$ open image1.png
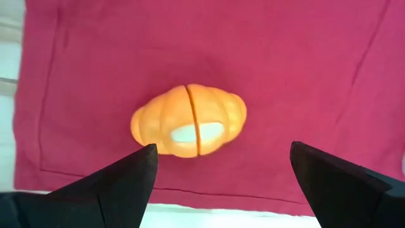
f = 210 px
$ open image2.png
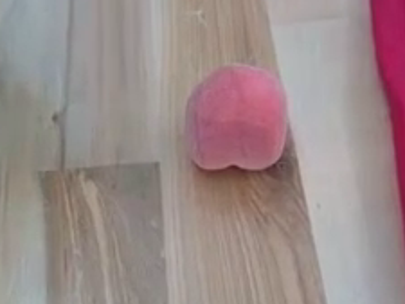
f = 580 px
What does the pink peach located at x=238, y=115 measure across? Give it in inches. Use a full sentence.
Measured across, the pink peach located at x=238, y=115 comes to 1.2 inches.
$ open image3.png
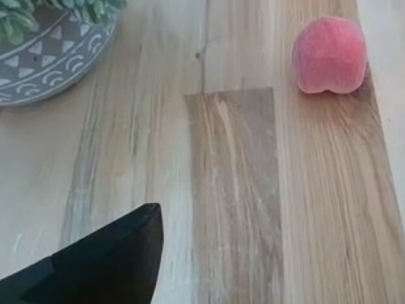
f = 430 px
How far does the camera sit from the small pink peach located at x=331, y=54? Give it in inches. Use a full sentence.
The small pink peach located at x=331, y=54 appears at a camera distance of 6.7 inches.
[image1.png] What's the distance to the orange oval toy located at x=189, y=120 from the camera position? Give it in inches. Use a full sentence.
Measured from the camera, the orange oval toy located at x=189, y=120 is 4.4 inches away.
